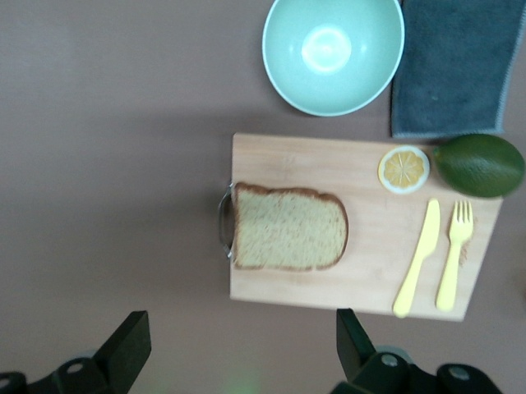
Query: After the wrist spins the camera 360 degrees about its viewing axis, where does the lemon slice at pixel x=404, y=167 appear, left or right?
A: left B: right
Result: B
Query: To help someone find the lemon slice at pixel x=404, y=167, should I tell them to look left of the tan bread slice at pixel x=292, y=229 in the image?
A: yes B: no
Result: B
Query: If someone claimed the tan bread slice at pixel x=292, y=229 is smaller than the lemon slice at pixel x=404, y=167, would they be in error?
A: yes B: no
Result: A
